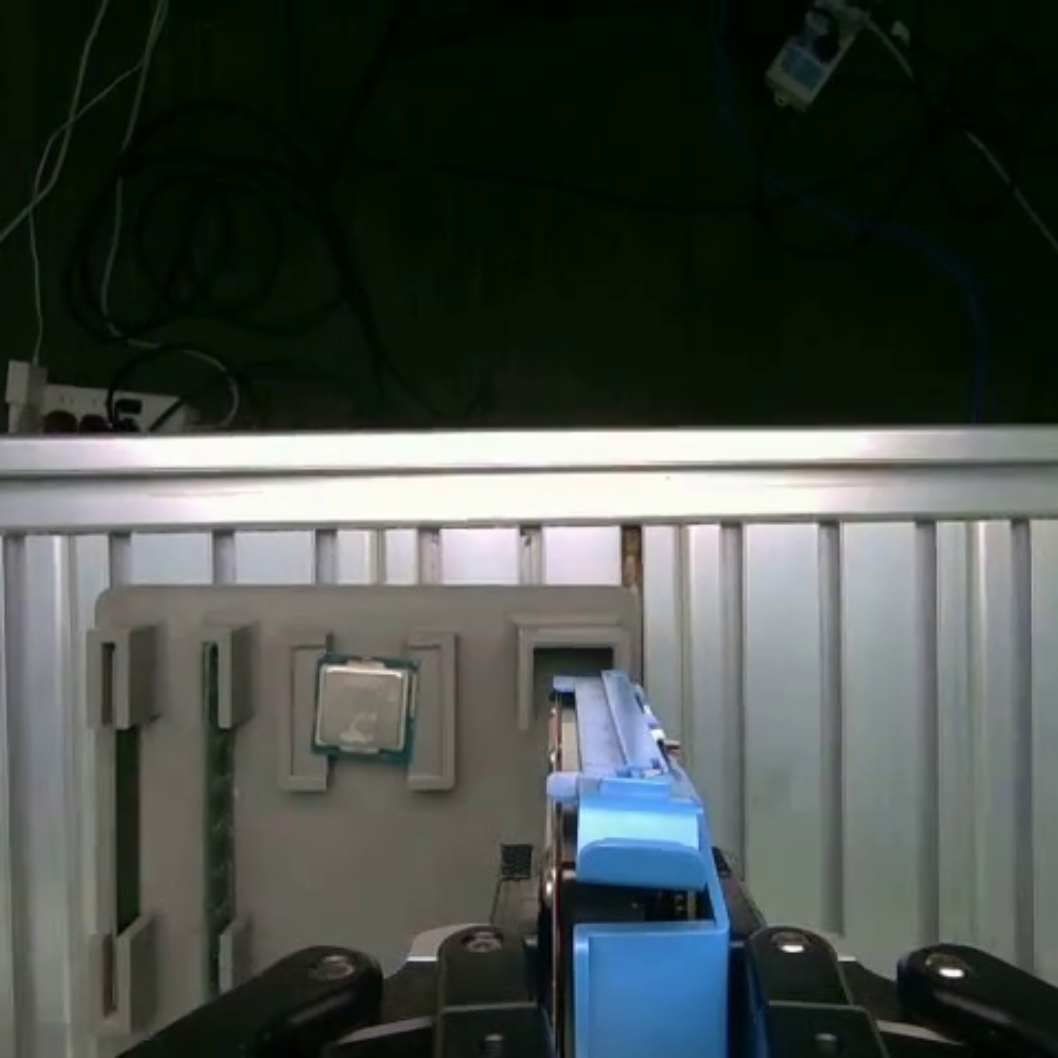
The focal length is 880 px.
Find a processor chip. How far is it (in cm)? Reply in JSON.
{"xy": [364, 693], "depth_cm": 31.9}
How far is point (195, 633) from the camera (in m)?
0.324
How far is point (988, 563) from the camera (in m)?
0.351
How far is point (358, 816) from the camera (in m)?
0.329
